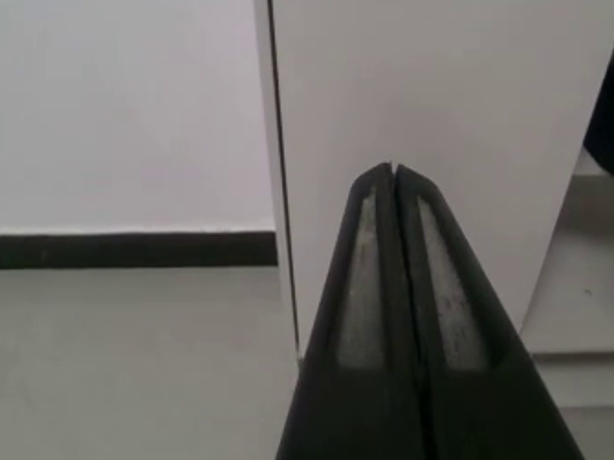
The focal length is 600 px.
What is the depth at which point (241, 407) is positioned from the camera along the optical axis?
0.798 meters

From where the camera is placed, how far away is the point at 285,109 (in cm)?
44.3

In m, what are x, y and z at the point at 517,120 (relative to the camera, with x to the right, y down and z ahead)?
(0.165, -0.086, 0.456)

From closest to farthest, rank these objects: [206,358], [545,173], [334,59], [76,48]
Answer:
[334,59] → [545,173] → [76,48] → [206,358]

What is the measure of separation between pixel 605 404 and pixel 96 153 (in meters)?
0.755

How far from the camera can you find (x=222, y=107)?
0.765m

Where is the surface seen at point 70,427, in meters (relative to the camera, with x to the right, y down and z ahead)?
(-0.301, 0.253, 0.791)

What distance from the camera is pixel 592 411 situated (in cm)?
78.0

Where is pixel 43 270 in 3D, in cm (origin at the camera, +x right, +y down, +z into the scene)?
(-41.0, 6.2, 96.0)

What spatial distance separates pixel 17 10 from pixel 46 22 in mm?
32

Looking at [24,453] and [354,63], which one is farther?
[24,453]

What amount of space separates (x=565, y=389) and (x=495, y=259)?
0.317 m

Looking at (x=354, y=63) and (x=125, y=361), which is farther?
(x=125, y=361)

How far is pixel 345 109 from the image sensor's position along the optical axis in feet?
1.460

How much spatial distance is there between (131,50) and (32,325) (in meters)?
0.441

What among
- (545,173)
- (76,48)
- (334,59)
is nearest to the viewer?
(334,59)

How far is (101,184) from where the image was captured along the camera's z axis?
2.808ft

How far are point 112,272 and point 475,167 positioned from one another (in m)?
0.654

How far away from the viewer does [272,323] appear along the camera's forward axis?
879mm

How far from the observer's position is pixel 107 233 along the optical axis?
0.914m

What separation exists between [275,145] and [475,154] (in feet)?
0.531

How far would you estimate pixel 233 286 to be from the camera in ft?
3.037
